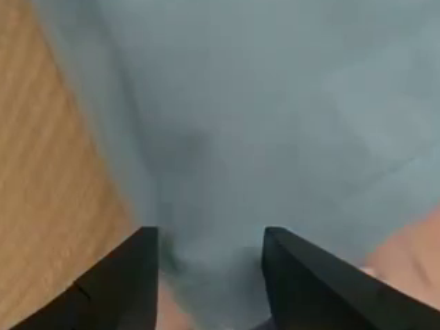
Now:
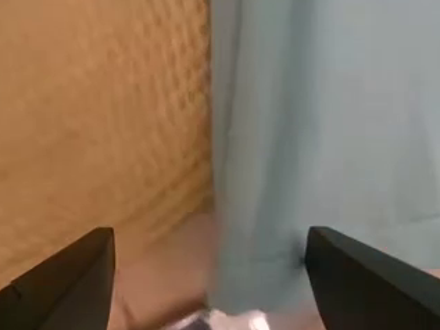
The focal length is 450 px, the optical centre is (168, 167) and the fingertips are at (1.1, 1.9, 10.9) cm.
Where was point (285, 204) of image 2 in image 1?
[213, 220]
